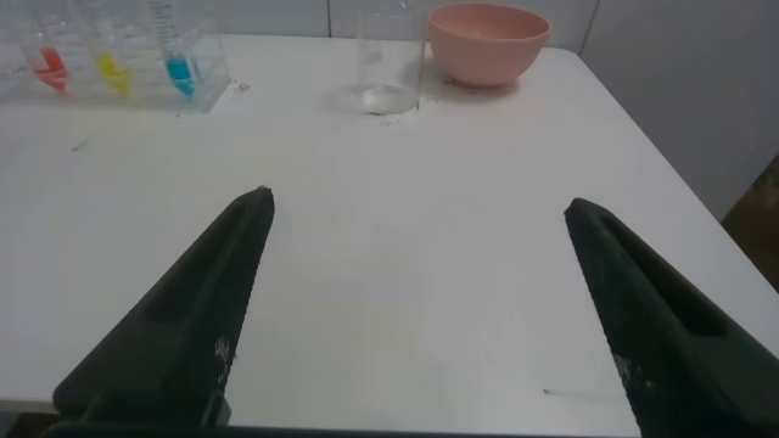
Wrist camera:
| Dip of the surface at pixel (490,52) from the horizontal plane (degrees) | 74 degrees |
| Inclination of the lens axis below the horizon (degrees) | 42 degrees |
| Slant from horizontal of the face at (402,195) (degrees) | 0 degrees |
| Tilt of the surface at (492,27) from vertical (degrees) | 25 degrees |
